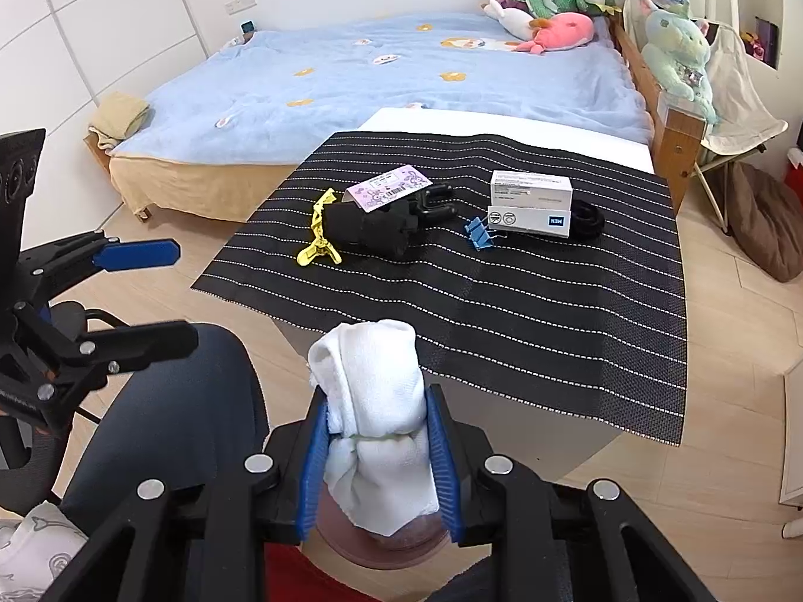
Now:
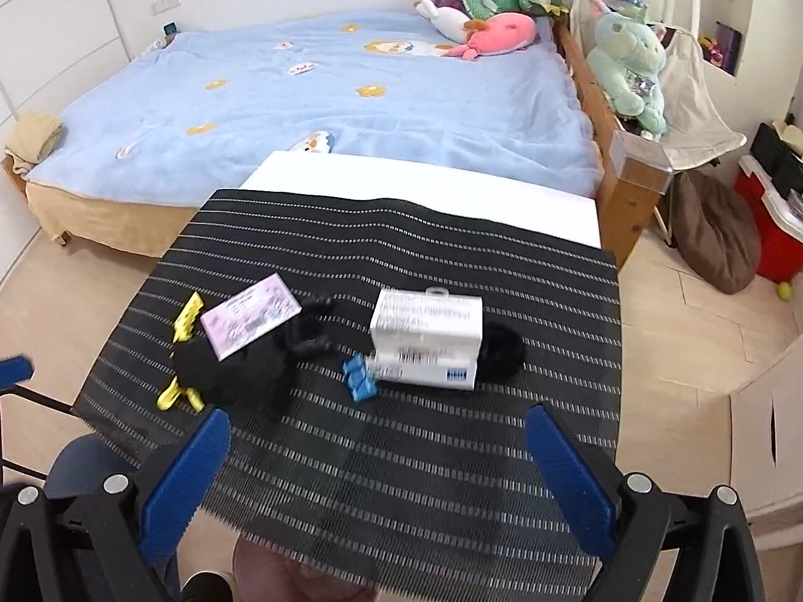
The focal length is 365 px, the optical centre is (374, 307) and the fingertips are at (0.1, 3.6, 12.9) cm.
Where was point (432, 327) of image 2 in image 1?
[536, 185]
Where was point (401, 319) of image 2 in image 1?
[512, 181]
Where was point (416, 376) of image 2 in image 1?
[525, 224]
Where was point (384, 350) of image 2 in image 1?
[500, 205]
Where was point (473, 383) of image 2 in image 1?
[568, 232]
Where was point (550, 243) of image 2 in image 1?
[616, 168]
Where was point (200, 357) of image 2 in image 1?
[346, 217]
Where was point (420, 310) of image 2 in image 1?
[525, 178]
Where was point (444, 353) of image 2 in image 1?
[545, 208]
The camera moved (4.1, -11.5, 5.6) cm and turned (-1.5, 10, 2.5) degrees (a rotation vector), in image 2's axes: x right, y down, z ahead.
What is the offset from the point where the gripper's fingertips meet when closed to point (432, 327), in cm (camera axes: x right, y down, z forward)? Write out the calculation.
In image 1: (536, 185)
Lens distortion: too large to triangulate
Depth ≈ 20.6 cm
Right of the camera = (x - centre x) × depth / focal length = (432 - 374) × 20.6 / 365 = 3.3 cm
Down from the camera = (y - centre y) × depth / focal length = (327 - 307) × 20.6 / 365 = 1.1 cm
From the fingertips = (right, down, depth) - fingertips = (3.3, 1.1, 20.6) - (0.1, 3.6, 12.9) = (3.2, -2.5, 7.7) cm
If I closed now, would that point be between the fingertips? no
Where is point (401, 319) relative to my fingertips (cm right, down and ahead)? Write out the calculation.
In image 1: (512, 181)
Lens distortion: too large to triangulate
Depth ≈ 21.4 cm
Right of the camera = (x - centre x) × depth / focal length = (401 - 374) × 21.4 / 365 = 1.6 cm
Down from the camera = (y - centre y) × depth / focal length = (319 - 307) × 21.4 / 365 = 0.7 cm
From the fingertips = (right, down, depth) - fingertips = (1.6, 0.7, 21.4) - (0.1, 3.6, 12.9) = (1.5, -2.9, 8.5) cm
If I closed now, would that point be between the fingertips? no
